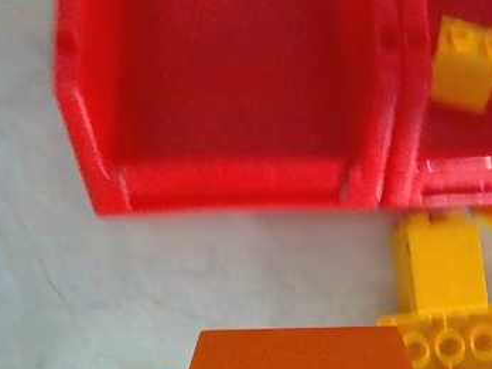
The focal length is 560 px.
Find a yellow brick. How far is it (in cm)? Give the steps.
Position in the image: (471, 53)
Endpoints: (457, 106), (478, 25)
Span in the image = sqrt((478 - 457)**2 + (106 - 25)**2) = 84 px
Real span ~ 3.7 cm
Depth = focal length * real span / span in the image = 560 * 3.7 / 84 = 24.7 cm
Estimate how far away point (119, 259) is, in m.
0.257
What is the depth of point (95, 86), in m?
0.205
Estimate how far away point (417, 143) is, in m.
0.216
